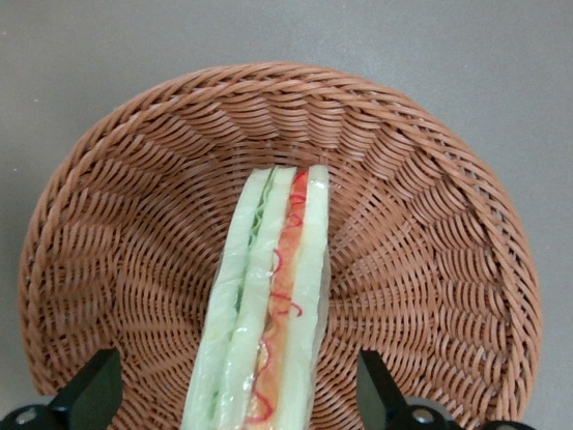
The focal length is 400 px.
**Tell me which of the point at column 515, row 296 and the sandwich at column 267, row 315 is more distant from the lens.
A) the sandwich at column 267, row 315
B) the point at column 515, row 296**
B) the point at column 515, row 296

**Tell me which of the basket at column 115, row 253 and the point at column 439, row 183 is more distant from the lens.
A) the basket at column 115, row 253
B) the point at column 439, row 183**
A) the basket at column 115, row 253

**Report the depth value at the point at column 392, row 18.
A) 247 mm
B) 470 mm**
A) 247 mm

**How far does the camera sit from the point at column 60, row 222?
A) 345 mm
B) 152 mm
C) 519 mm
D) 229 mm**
D) 229 mm

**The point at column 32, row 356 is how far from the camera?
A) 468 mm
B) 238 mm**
B) 238 mm

